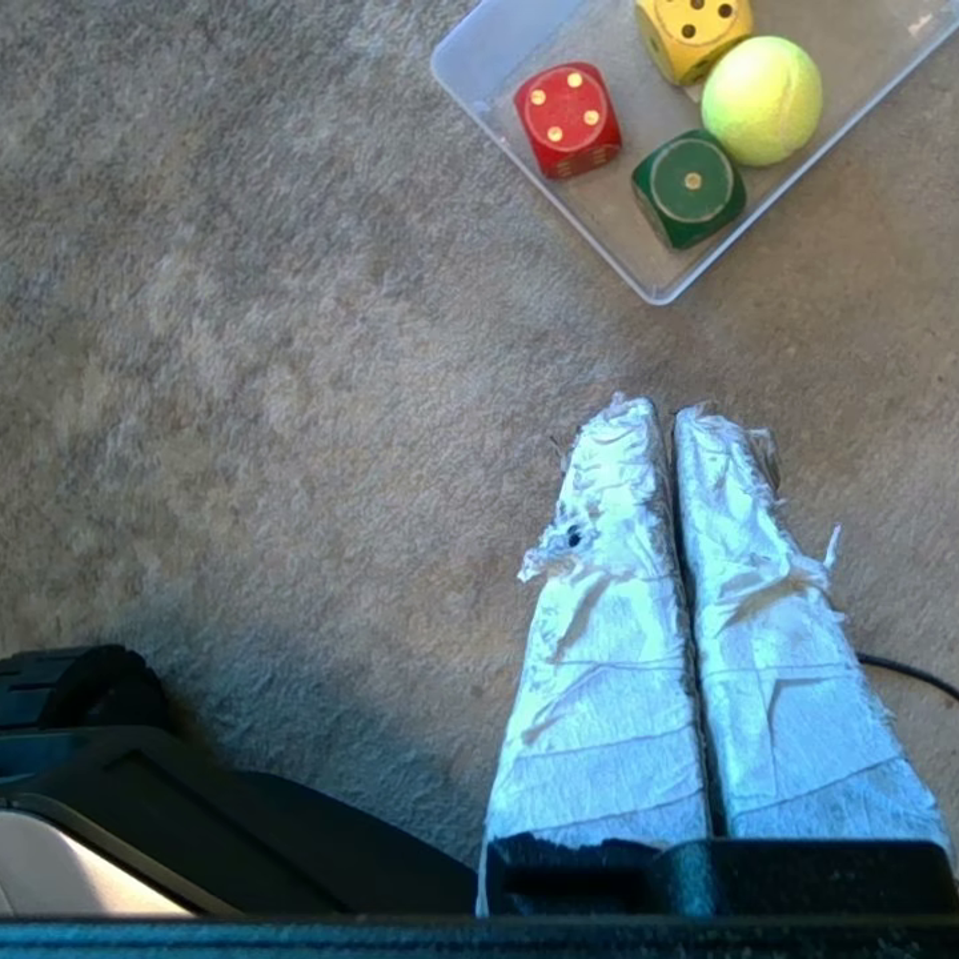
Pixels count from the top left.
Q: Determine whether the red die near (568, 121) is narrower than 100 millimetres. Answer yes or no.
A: Yes.
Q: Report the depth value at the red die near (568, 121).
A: 46.8 centimetres.
